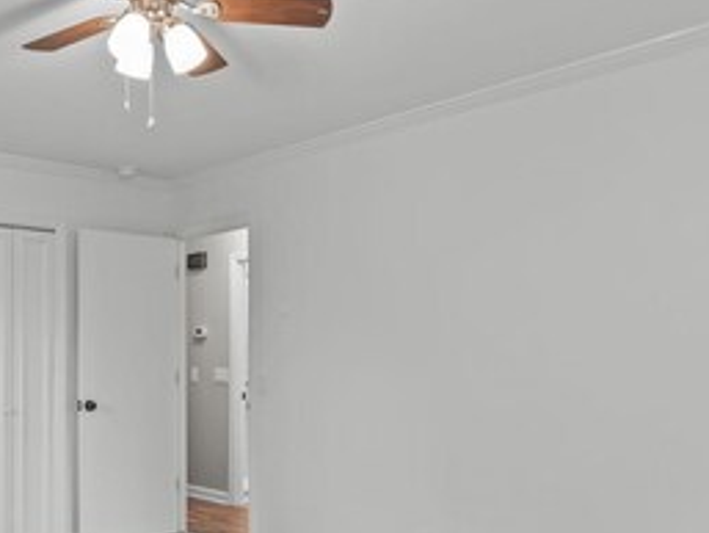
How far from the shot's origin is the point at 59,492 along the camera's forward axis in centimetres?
507

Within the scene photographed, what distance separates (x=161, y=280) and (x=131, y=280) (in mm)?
249

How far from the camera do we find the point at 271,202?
5225mm

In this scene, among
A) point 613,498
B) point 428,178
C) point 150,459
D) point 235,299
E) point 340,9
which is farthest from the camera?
point 235,299

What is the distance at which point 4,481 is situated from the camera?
4804 mm

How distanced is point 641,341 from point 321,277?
1.77 metres

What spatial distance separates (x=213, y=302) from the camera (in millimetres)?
7194

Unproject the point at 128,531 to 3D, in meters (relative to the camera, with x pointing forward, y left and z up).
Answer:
(5.31, 1.47, -1.74)

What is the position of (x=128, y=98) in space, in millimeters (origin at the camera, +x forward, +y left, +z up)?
(3924, 1055, 783)

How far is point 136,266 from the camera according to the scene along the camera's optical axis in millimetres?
5550

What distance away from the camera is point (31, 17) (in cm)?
301

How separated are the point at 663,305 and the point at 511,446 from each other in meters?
0.89

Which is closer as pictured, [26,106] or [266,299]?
[26,106]

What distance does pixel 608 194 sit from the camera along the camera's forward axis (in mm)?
3898

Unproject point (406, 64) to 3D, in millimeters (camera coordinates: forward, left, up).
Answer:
(3807, -184, 830)

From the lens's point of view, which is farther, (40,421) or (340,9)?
(40,421)

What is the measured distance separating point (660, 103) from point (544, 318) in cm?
96

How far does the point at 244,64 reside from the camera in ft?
12.0

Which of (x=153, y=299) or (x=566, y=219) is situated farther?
(x=153, y=299)

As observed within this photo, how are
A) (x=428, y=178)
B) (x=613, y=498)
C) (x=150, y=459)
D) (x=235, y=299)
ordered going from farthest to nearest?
(x=235, y=299) > (x=150, y=459) > (x=428, y=178) > (x=613, y=498)

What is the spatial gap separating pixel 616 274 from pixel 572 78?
0.85m

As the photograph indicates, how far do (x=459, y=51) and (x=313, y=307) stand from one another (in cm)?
177

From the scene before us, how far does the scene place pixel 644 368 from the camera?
3.74 metres
